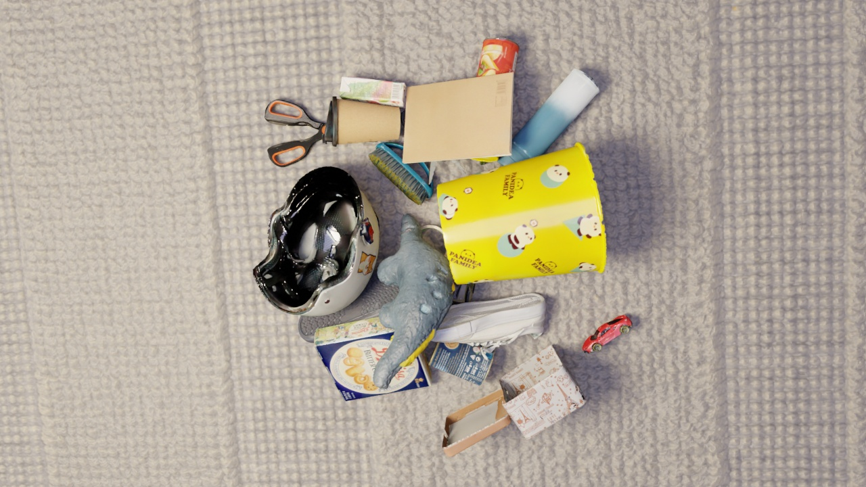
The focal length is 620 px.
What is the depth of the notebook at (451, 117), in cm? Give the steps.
Edges: (404, 119), (512, 119)
Actual span across the view ~ 19.5 cm
Span in pixels = 512 - 404 = 108 px
Depth = focal length * actual span / span in pixels = 620 * 19.5 / 108 = 111.9 cm
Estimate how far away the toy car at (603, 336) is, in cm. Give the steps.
Edges: (582, 350), (629, 318)
Actual span across the view ~ 10.8 cm
Span in pixels = sqrt((629 - 582)**2 + (350 - 318)**2) = 57 px
Depth = focal length * actual span / span in pixels = 620 * 10.8 / 57 = 117.5 cm
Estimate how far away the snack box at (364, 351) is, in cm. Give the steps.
Edges: (329, 374), (424, 357)
Actual span across the view ~ 18.3 cm
Span in pixels = sqrt((424 - 329)**2 + (374 - 357)**2) = 97 px
Depth = focal length * actual span / span in pixels = 620 * 18.3 / 97 = 117.0 cm
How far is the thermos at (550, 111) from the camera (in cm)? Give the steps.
Edges: (583, 71), (501, 165)
Actual span across the view ~ 23.1 cm
Span in pixels = sqrt((583 - 501)**2 + (165 - 71)**2) = 125 px
Depth = focal length * actual span / span in pixels = 620 * 23.1 / 125 = 114.6 cm
